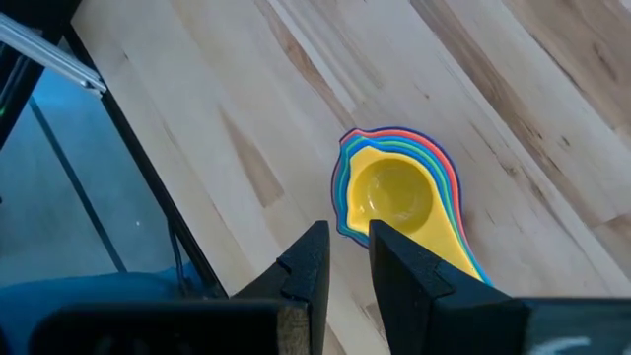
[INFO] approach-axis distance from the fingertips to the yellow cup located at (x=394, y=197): 8.8 centimeters
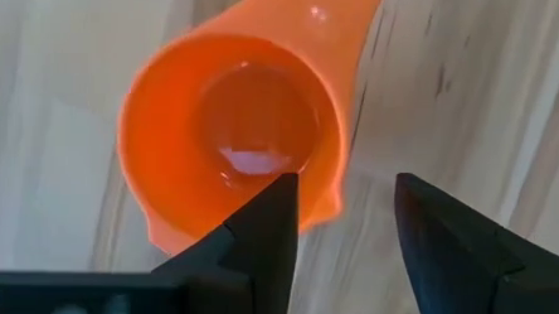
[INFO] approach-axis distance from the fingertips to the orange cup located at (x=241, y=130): 6.3 centimeters
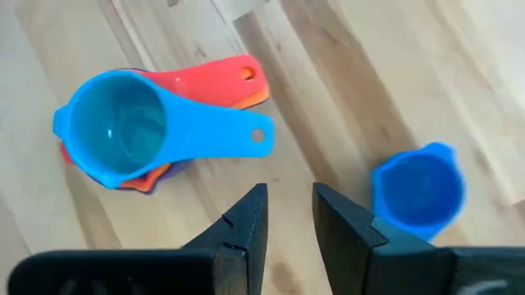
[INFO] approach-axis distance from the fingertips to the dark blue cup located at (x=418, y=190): 8.5 centimeters
